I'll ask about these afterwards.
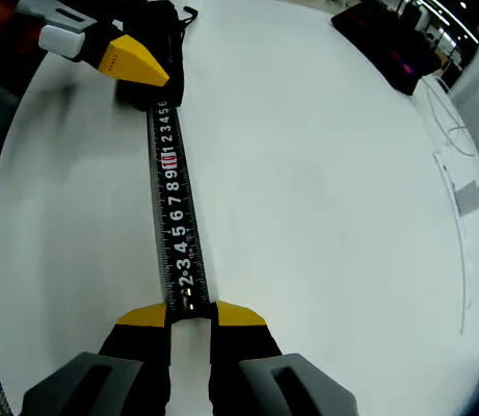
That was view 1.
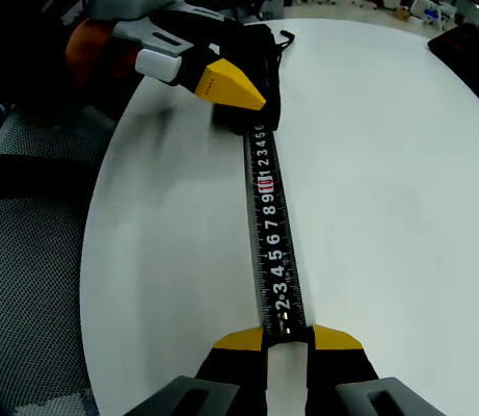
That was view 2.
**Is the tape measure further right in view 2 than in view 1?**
yes

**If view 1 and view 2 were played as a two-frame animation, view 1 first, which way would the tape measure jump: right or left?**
right

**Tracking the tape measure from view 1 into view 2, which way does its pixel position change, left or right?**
right

